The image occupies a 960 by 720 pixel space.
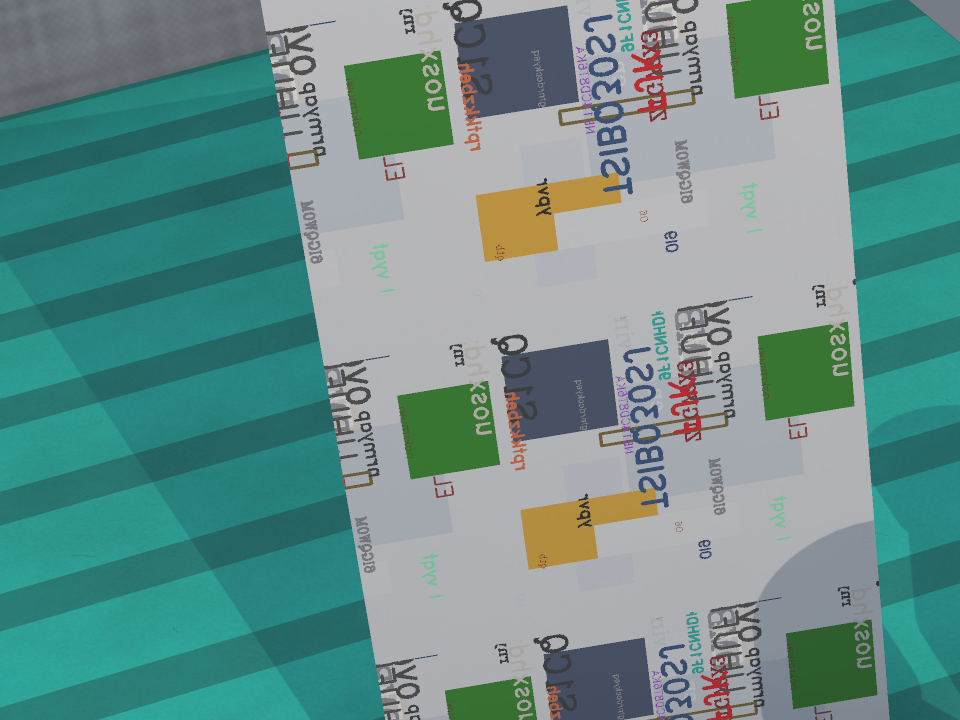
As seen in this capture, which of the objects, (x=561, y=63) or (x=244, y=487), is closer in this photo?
(x=561, y=63)

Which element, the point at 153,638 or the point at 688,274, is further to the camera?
the point at 153,638

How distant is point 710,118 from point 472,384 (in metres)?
0.06

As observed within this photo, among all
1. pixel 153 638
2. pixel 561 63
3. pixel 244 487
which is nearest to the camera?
pixel 561 63

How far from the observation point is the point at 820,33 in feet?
1.77

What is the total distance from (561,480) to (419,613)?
1.44 inches

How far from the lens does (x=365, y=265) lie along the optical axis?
553 millimetres

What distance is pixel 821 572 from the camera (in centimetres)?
59.4

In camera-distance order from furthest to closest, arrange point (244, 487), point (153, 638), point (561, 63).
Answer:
point (244, 487) → point (153, 638) → point (561, 63)

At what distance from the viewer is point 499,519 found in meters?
0.58

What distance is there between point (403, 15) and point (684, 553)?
11.8cm

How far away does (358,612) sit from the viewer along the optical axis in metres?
0.69

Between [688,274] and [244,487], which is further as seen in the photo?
[244,487]

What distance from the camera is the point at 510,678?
598mm

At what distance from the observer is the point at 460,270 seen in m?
0.56

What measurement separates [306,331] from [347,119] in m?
0.26

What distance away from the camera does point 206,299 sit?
32.26 inches

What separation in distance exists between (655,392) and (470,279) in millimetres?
40

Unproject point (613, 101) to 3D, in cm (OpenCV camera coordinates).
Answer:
(2.2, -4.3, 54.2)

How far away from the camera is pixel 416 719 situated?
0.60 metres

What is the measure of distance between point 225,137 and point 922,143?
0.19 meters

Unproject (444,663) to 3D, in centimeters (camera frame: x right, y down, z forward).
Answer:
(-0.6, 5.5, 59.4)

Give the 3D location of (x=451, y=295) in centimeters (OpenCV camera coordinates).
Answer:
(-0.5, -1.1, 55.7)
